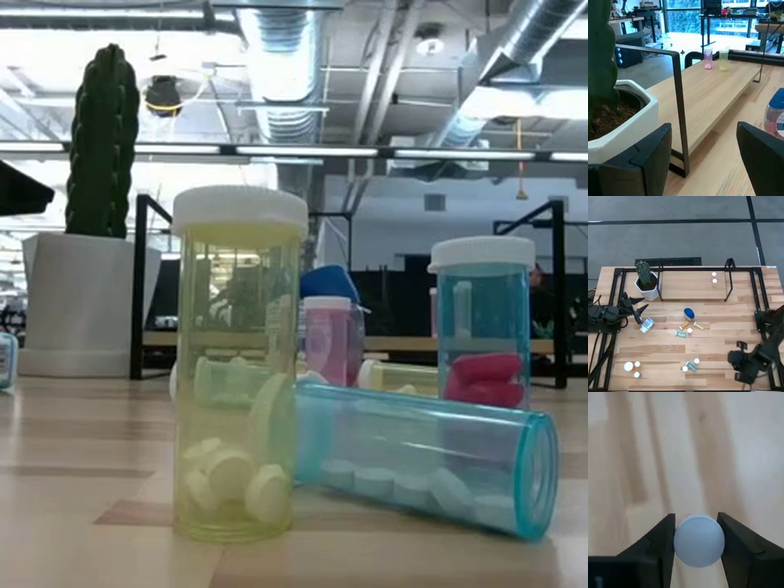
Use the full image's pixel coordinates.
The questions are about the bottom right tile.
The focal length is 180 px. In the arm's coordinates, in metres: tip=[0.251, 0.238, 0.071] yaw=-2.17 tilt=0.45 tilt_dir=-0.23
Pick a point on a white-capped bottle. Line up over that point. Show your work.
White-capped bottle: pixel (698, 540)
Where the gripper would land: (693, 520)
Error right in the picture ~ 0.004 m
Error up in the picture ~ -0.007 m
Picture right, in the arm's axes = (cos(yaw), sin(yaw)) = (cos(-2.17), sin(-2.17)) = (-0.564, -0.826)
Picture up, in the arm's axes = (-sin(yaw), cos(yaw)) = (0.826, -0.564)
Move = error right * picture right + error up * picture up = 0.004 * (-0.564, -0.826) + (-0.007) * (0.826, -0.564) = (-0.008, 0.001) m
Target = tip + move = (0.251, 0.238) + (-0.008, 0.001) = (0.243, 0.239) m
Length of the move = sqrt((-0.008)**2 + 0.001**2) = 0.008 m
Lined up before moving (within 0.02 m)? 0.008 < 0.02, so yes
